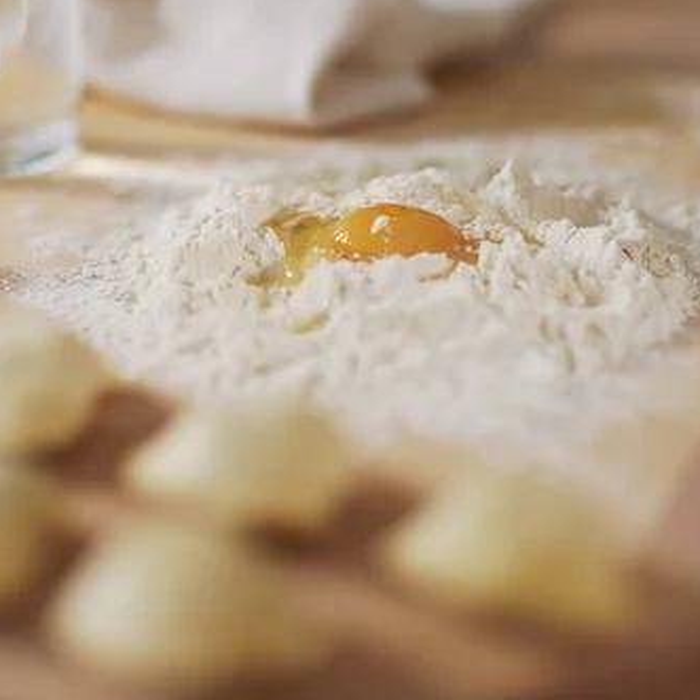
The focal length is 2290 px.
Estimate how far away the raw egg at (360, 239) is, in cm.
63.8
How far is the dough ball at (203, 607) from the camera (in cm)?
47.1
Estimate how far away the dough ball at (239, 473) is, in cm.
51.5
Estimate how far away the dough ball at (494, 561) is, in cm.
48.9
